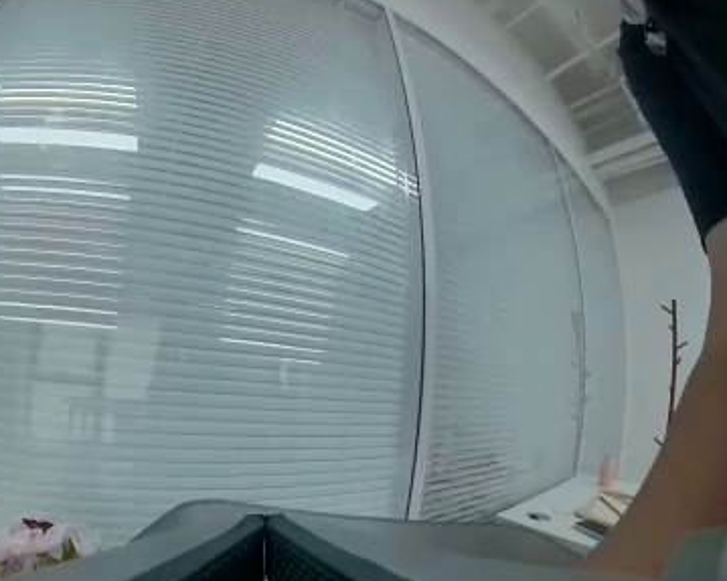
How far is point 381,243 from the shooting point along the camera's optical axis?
25.65 inches

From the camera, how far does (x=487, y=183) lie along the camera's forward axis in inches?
38.93

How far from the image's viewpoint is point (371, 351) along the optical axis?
577 mm

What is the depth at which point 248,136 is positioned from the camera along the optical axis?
1.749ft

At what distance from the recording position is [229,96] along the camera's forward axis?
1.758 ft

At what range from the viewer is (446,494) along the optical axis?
2.059 ft

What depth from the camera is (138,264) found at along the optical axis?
372 millimetres

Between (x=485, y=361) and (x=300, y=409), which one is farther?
(x=485, y=361)

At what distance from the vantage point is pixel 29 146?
30.2 cm

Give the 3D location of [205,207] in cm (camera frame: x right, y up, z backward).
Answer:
(-24.2, 14.5, -45.4)

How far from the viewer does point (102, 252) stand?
13.54 inches

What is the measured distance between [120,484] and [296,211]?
537 millimetres

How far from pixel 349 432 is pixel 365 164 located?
21.61 inches

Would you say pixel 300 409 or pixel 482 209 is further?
pixel 482 209

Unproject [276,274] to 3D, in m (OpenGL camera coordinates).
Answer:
(-0.140, 0.030, -0.498)

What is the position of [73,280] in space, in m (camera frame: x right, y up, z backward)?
(-0.393, 0.039, -0.310)

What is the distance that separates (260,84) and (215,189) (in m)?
0.289

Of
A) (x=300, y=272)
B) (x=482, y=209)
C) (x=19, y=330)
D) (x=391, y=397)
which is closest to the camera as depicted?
(x=19, y=330)

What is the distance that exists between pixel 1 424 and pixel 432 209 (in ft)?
3.053

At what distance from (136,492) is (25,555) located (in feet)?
0.684

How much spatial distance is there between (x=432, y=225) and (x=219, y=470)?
677mm

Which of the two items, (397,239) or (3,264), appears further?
(397,239)

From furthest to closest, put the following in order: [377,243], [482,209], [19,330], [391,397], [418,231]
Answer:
1. [482,209]
2. [418,231]
3. [377,243]
4. [391,397]
5. [19,330]
